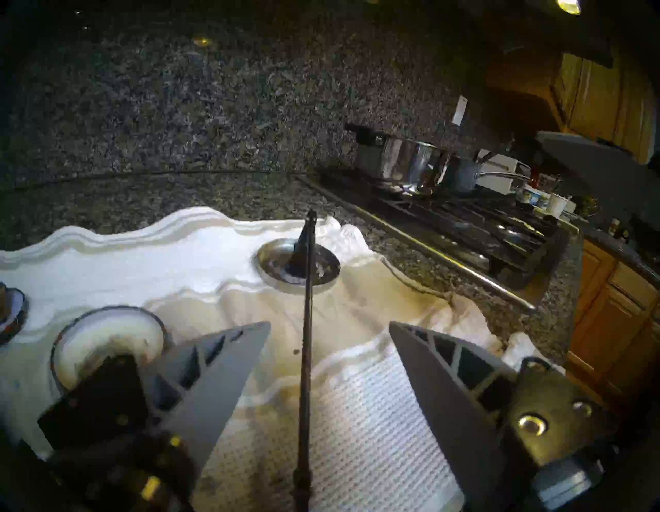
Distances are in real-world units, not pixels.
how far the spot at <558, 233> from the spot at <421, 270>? Best guess: 69.2 centimetres.
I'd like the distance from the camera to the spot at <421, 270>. 30.6 centimetres or so.
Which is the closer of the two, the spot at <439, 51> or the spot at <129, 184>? The spot at <129, 184> sits closer.
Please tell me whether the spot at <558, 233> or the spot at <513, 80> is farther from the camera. the spot at <513, 80>
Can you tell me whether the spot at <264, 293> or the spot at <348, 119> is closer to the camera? the spot at <264, 293>
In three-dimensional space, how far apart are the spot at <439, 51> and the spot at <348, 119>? I'd say 43.4 centimetres.
